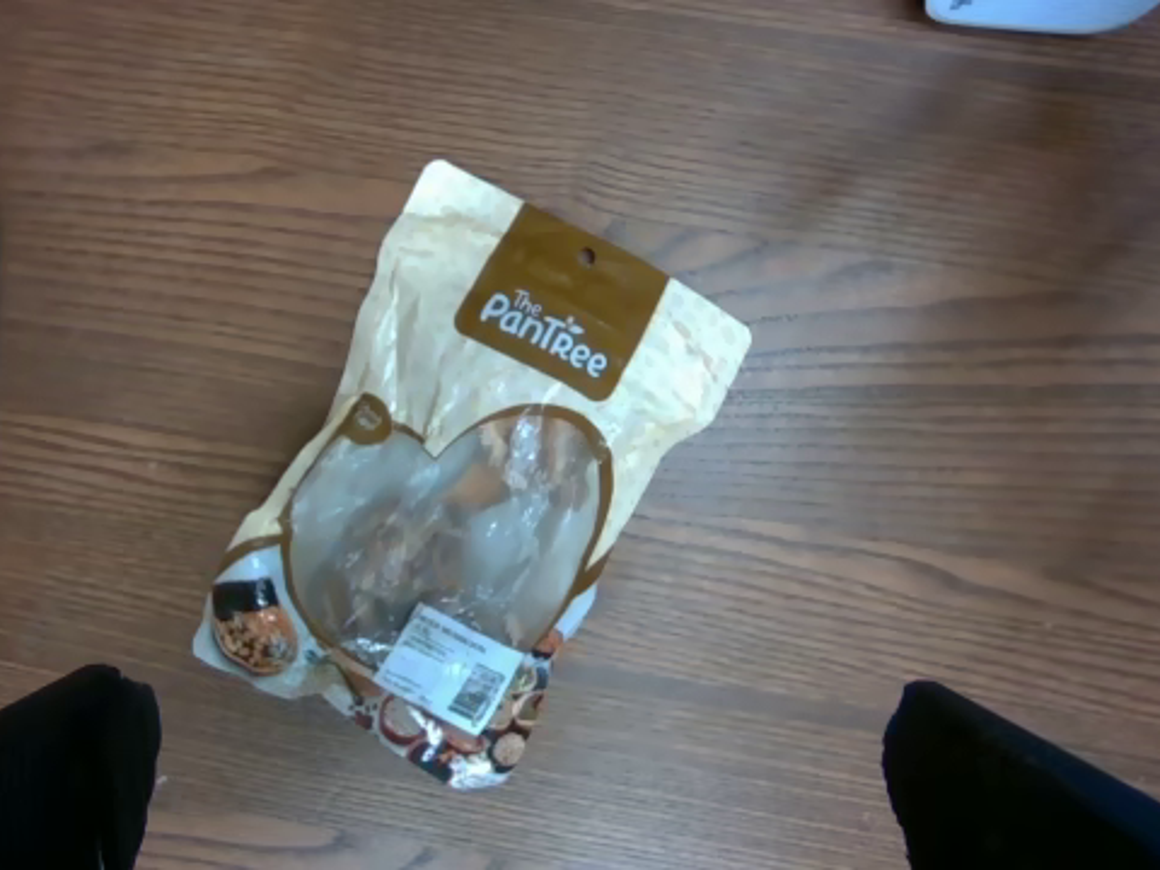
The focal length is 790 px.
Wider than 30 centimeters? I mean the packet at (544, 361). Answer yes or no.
no
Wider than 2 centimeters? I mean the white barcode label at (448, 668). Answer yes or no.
yes
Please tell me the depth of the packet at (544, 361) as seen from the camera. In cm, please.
30.7 centimeters
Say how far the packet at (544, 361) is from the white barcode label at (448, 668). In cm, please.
12.6 centimeters
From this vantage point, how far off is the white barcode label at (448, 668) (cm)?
30.8 centimeters
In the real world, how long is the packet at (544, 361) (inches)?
8.6 inches
